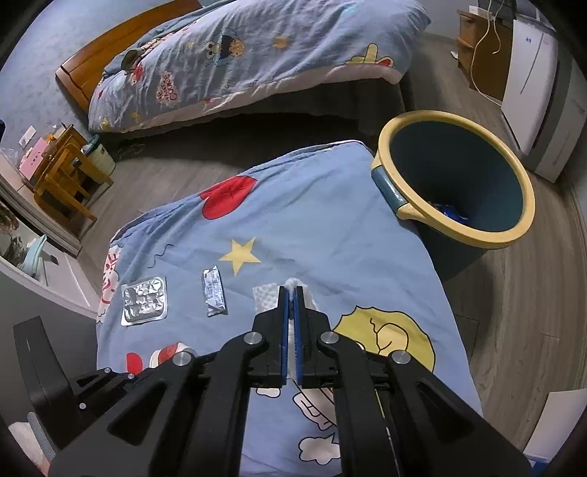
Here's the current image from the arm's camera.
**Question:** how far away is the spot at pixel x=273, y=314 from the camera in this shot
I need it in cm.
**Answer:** It's roughly 9.9 centimeters from the lens.

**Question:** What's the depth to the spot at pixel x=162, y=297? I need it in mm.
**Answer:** It's roughly 274 millimeters from the lens.

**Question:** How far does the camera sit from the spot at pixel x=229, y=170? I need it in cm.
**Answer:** It's 73.2 centimeters away.

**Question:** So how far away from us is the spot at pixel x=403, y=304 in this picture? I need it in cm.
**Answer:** Around 19.8 centimeters.

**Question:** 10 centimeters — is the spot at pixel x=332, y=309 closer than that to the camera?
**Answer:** no

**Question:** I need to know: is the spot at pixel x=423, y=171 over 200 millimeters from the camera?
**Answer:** yes

